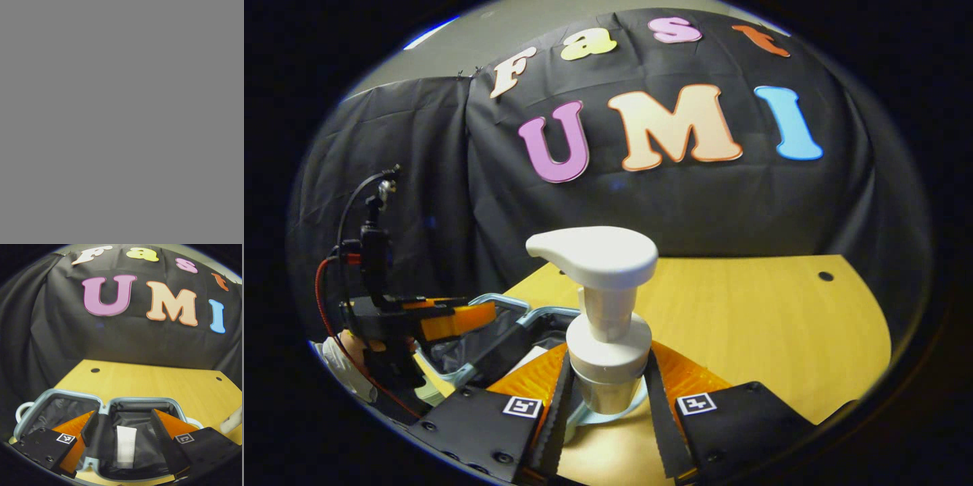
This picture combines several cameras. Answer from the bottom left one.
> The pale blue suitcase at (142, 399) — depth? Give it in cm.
30.8 cm
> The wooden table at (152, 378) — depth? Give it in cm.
55.2 cm
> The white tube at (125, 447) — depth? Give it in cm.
19.9 cm
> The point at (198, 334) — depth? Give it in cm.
53.6 cm
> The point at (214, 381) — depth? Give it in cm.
48.6 cm
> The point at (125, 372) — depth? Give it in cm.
60.5 cm
